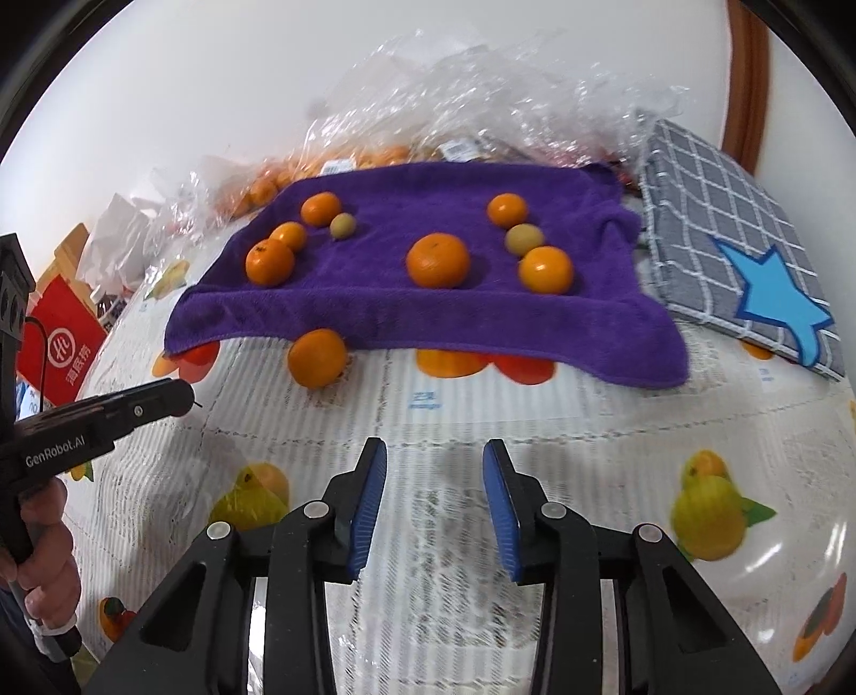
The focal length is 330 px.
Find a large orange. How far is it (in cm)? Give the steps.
Pixel: (316, 358)
Endpoints: (305, 333), (330, 383)
Size in the image = √((330 − 305)² + (383 − 333)²) = 56 px
True size ≈ 3.2 cm
Depth = focal length × true size / size in the image = 330 × 3.2 / 56 = 18.9 cm
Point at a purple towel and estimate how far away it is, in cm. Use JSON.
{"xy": [604, 324], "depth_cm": 15.5}
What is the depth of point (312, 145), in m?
0.364
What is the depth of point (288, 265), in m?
0.244
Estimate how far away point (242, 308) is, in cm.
20.7
